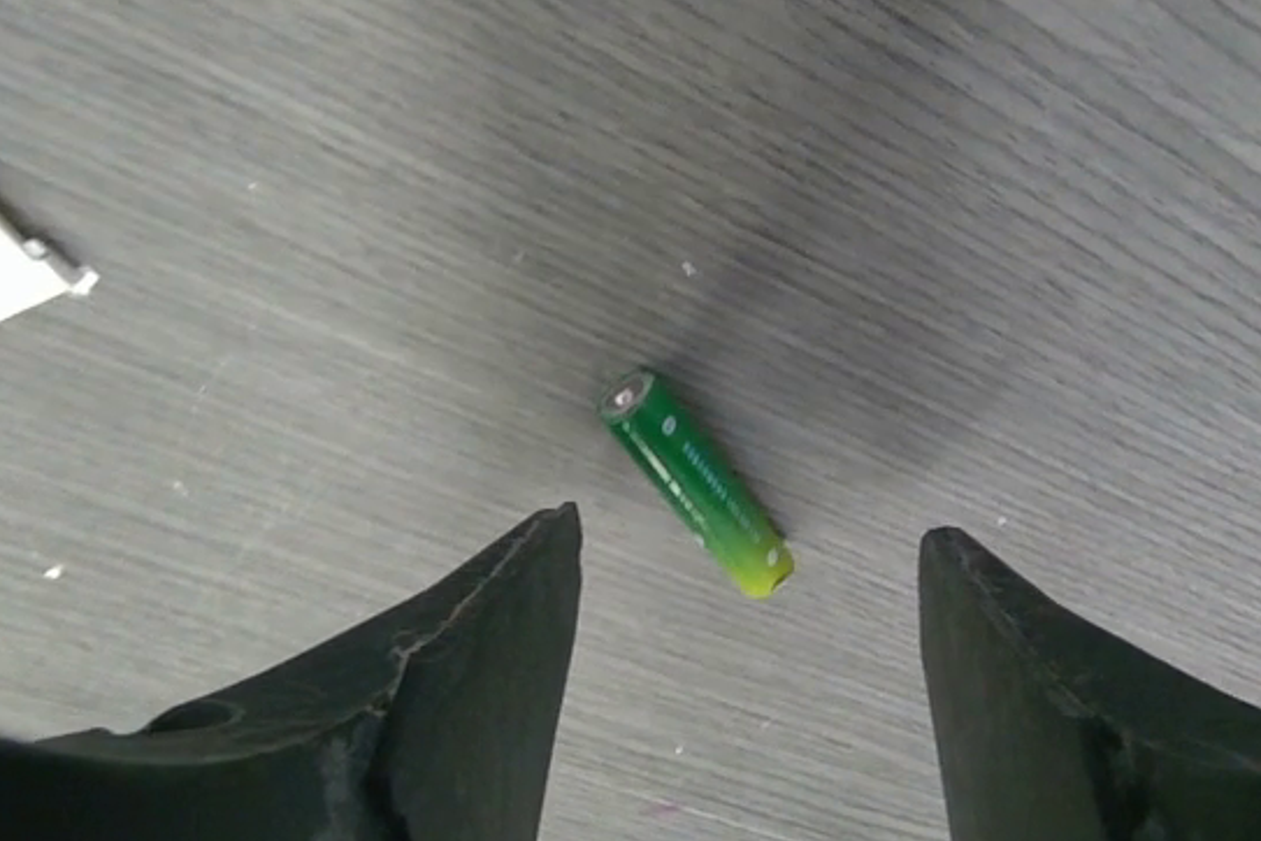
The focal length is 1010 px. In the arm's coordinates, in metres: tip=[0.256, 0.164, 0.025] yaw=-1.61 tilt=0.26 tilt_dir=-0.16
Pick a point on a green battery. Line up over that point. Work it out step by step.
Green battery: pixel (653, 428)
Where the gripper would land: (744, 501)
Offset right in the image ≈ -0.014 m
Offset up in the image ≈ 0.015 m
Image right, in the arm's axes = (cos(yaw), sin(yaw)) = (cos(-1.61), sin(-1.61)) = (-0.039, -0.999)
Image up, in the arm's axes = (-sin(yaw), cos(yaw)) = (0.999, -0.039)
Move = offset right × image right + offset up × image up = -0.014 × (-0.039, -0.999) + 0.015 × (0.999, -0.039) = (0.016, 0.013) m
Target = tip + move = (0.256, 0.164) + (0.016, 0.013) = (0.272, 0.177) m
Distance to move = √(0.016² + 0.013²) = 0.021 m
Lined up to begin with (within 0.02 m)? 0.021 ≥ 0.02, so no
